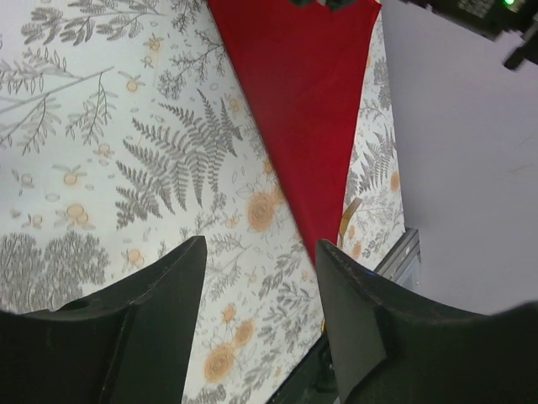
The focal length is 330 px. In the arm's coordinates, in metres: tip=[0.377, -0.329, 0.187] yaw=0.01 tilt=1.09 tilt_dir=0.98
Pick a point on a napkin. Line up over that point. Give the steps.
Napkin: pixel (298, 101)
Where the gripper would land: (110, 219)
Offset right in the image ~ 0.226 m
Offset up in the image ~ 0.133 m
Image right, in the arm's axes = (cos(yaw), sin(yaw)) = (cos(0.01), sin(0.01)) = (1.000, 0.010)
Image up, in the arm's axes = (-sin(yaw), cos(yaw)) = (-0.010, 1.000)
Move = offset right * image right + offset up * image up = 0.226 * (1.000, 0.010) + 0.133 * (-0.010, 1.000) = (0.225, 0.135) m
New position = tip + move = (0.377, -0.329) + (0.225, 0.135) = (0.602, -0.194) m
Distance to move = sqrt(0.225**2 + 0.135**2) = 0.262 m
Lined up to begin with (within 0.02 m)? 0.262 >= 0.02, so no
